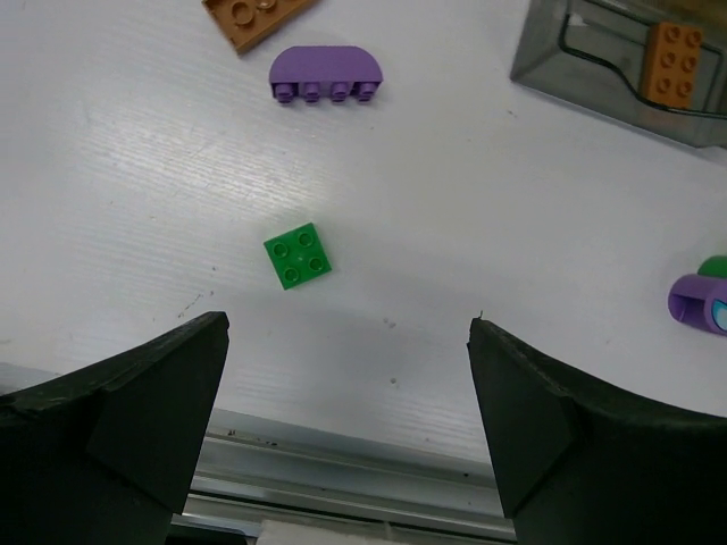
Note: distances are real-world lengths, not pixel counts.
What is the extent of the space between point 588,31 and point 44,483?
35.8cm

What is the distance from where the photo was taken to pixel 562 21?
0.228 m

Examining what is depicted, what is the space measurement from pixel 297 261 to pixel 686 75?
0.285 m

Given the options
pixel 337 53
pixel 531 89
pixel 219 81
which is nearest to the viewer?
pixel 337 53

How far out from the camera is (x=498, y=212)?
300mm

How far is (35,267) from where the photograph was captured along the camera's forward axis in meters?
0.263

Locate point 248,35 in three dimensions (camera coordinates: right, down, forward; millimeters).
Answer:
(-67, -139, 256)

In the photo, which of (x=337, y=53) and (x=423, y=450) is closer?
(x=337, y=53)

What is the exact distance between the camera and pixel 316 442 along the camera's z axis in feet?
0.998

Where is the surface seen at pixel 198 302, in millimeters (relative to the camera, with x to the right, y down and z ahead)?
(-103, 16, 279)

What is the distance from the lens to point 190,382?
0.119 meters

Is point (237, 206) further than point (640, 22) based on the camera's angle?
No

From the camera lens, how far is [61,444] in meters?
0.069

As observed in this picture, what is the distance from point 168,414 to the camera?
107 mm

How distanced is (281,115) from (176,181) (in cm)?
7.5

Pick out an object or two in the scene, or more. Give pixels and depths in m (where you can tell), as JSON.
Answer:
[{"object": "orange brick", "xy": [670, 61], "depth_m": 0.291}, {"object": "orange-brown plate", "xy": [259, 15]}, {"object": "small green brick", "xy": [297, 257], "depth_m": 0.265}, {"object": "purple brick", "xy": [325, 77], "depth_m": 0.244}]

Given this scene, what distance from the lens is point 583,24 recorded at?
292 millimetres

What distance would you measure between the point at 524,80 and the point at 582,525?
275 millimetres
